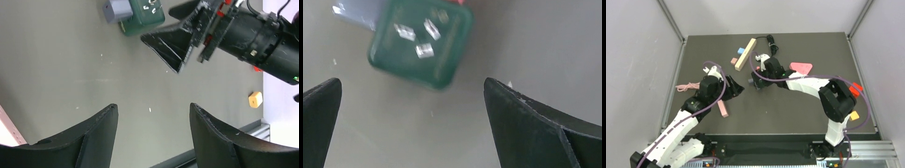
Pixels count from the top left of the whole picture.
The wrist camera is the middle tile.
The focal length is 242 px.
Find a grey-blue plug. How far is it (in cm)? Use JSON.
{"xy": [356, 3], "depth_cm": 16.0}
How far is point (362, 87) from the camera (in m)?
0.220
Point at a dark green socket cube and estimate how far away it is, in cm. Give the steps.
Location: (418, 47)
Endpoints: (378, 22), (462, 52)
Size in the image = sqrt((462 - 378)**2 + (52 - 22)**2) = 89 px
True size ~ 5.5 cm
Depth = focal length * true size / size in the image = 242 * 5.5 / 89 = 15.0 cm
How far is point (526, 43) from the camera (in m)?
0.195
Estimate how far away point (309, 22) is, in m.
0.224
